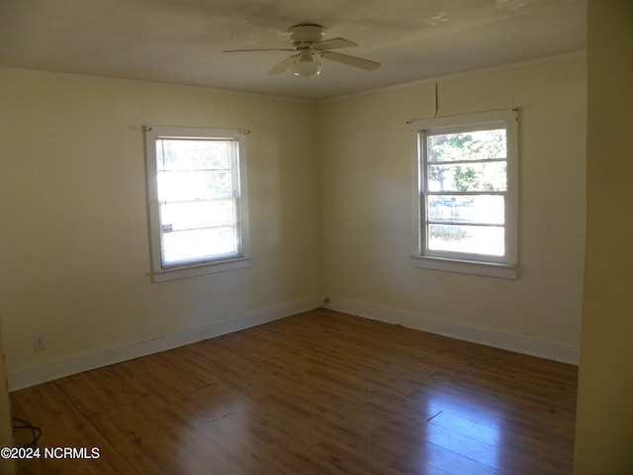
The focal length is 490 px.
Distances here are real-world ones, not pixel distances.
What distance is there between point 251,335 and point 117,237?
1675 mm

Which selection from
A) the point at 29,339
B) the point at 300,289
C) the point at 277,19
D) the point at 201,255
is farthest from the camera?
the point at 300,289

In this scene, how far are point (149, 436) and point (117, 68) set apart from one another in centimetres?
281

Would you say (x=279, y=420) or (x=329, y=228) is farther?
(x=329, y=228)

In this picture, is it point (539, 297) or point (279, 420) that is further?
point (539, 297)

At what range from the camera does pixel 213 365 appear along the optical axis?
4.35 m

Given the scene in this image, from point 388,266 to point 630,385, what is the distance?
12.0 ft

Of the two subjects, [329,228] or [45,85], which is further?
[329,228]

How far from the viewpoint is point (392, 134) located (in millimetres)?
5238

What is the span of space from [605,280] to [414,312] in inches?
135

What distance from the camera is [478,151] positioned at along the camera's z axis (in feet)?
15.2

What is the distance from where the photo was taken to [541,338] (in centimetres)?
430

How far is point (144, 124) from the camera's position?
4527 millimetres

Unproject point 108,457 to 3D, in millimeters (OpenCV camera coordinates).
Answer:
(-1234, 1304, 2922)

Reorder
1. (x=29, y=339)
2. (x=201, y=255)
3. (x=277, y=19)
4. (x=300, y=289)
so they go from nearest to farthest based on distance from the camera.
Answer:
(x=277, y=19) → (x=29, y=339) → (x=201, y=255) → (x=300, y=289)

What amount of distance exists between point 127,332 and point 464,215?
337 cm

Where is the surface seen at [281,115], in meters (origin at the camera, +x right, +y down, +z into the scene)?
(-0.40, -1.40, 5.64)

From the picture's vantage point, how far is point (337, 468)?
8.99 feet

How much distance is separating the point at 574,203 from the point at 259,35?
111 inches

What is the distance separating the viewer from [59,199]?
4.07 metres

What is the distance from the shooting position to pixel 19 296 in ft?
12.8

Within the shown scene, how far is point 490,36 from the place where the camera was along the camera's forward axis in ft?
11.1

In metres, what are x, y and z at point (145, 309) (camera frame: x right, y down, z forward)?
(-1.60, 0.67, 4.64)
